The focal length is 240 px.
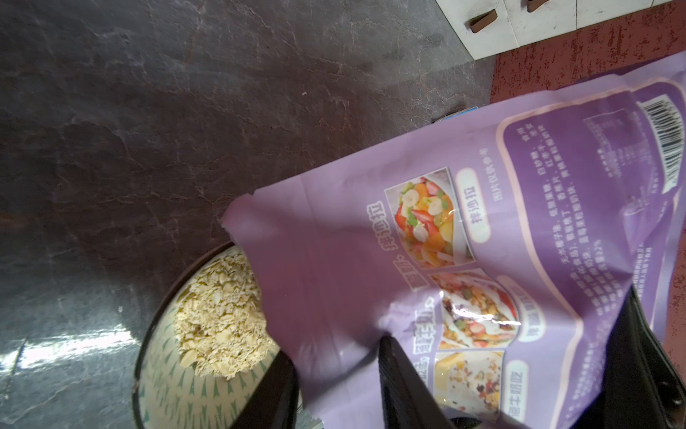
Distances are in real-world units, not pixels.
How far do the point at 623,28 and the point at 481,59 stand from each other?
0.29 meters

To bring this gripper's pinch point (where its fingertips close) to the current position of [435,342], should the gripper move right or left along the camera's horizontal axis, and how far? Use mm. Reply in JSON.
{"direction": "right", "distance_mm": 38}

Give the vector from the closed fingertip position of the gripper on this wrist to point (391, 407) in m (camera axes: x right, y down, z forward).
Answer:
(0.017, 0.011, -0.015)

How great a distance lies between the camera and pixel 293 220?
0.11 metres

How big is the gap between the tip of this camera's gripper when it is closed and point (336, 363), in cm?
0.9

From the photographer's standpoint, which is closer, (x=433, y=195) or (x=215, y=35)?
(x=433, y=195)

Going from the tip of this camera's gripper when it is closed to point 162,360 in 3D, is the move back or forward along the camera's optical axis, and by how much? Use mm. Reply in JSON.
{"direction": "forward", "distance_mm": 26}

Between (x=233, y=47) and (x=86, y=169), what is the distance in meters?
0.11

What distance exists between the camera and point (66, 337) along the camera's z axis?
12.1cm

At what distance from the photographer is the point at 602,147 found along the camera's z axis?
0.10m

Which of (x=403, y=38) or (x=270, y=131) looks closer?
(x=270, y=131)

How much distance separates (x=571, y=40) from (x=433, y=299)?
79.8cm

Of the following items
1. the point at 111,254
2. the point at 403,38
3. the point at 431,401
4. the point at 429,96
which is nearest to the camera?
the point at 431,401

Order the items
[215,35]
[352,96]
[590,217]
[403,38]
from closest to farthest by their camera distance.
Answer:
[590,217] → [215,35] → [352,96] → [403,38]

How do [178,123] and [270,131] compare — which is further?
[270,131]

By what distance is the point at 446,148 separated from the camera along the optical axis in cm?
10.7

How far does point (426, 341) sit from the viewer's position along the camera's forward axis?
96 millimetres

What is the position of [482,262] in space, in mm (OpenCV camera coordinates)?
(61, 20, 104)

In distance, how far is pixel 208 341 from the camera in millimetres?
139

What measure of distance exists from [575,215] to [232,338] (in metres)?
0.18

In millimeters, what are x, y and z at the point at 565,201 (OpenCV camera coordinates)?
(92, -4, 98)

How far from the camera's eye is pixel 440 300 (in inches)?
3.67

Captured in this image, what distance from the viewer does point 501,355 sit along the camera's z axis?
97 millimetres

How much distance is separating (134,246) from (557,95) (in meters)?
0.23

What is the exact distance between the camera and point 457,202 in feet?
0.34

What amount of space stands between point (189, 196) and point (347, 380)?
137mm

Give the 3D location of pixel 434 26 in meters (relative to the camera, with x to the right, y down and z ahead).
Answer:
(0.144, -0.268, 0.369)
